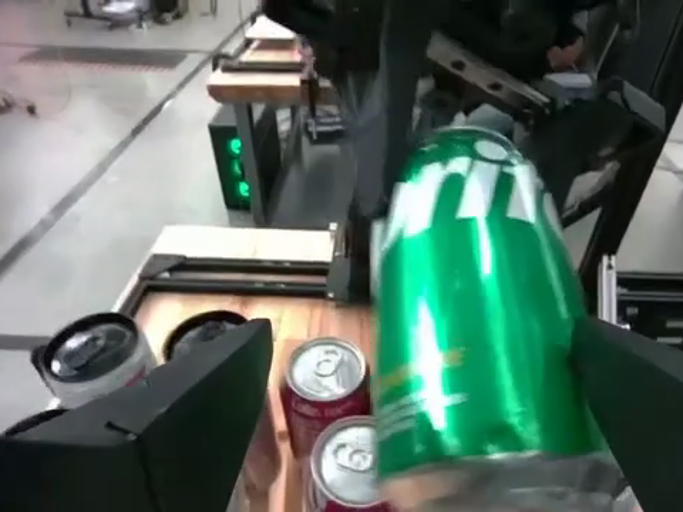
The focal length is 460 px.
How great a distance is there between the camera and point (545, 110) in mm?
204

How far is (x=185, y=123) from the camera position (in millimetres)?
3411

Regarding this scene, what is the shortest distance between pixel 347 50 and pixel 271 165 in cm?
210.5

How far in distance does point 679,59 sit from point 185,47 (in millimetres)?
4711

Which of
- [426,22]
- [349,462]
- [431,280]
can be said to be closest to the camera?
[431,280]

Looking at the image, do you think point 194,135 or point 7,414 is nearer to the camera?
point 7,414

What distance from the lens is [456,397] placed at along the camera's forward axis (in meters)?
0.10

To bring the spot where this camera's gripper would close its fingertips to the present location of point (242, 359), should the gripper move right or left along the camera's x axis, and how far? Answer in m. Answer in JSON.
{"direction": "left", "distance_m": 0.039}

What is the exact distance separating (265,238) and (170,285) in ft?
0.63

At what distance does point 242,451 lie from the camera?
0.304ft

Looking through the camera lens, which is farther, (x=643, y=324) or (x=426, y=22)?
(x=643, y=324)

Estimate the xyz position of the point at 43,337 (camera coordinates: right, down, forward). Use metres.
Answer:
(-1.155, 0.320, 1.892)

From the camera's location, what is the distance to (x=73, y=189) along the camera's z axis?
8.927 feet

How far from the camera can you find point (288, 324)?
73.2 cm

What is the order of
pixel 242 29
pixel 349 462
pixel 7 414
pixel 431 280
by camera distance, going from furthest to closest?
pixel 242 29 → pixel 7 414 → pixel 349 462 → pixel 431 280

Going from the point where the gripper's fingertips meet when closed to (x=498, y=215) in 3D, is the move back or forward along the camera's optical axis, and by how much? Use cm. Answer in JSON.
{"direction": "forward", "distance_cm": 2.1}

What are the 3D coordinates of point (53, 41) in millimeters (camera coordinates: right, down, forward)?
(-2726, -2036, 4631)

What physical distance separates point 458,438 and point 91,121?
3.92 metres

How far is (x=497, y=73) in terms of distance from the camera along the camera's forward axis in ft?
0.64

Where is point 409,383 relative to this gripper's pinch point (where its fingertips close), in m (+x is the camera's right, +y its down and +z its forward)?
(-0.003, 0.012, 0.007)

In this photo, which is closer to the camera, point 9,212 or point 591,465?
point 591,465

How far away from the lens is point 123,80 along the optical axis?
4.10 metres

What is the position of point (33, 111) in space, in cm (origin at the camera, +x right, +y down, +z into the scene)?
(-221.8, -104.4, 353.3)

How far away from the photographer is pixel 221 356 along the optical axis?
85 mm

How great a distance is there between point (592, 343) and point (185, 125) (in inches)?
141.51

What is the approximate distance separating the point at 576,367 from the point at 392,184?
3.35 inches

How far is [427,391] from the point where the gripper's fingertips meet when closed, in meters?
0.01
